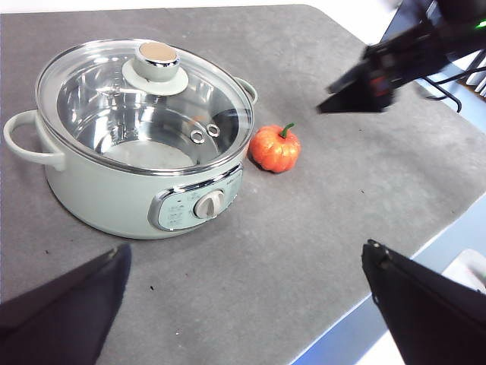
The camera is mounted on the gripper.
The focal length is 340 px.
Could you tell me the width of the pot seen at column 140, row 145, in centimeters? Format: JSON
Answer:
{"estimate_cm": 24.2}
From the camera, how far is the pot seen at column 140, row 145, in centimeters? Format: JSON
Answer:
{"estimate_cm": 51.7}
